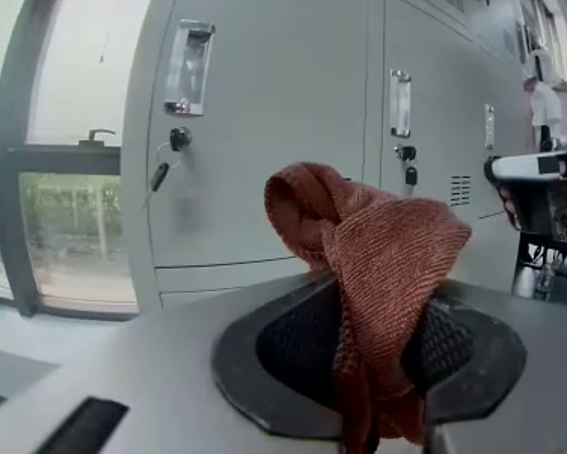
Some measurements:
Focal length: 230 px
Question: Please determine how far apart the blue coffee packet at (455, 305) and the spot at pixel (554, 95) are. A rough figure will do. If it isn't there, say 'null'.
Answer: null

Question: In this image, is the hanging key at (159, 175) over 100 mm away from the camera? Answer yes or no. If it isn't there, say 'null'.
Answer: yes

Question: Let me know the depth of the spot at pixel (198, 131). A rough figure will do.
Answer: 245 mm

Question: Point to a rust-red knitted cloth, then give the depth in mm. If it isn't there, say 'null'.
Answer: (377, 258), 92 mm

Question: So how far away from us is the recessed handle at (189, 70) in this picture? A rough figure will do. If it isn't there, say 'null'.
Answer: 221 mm

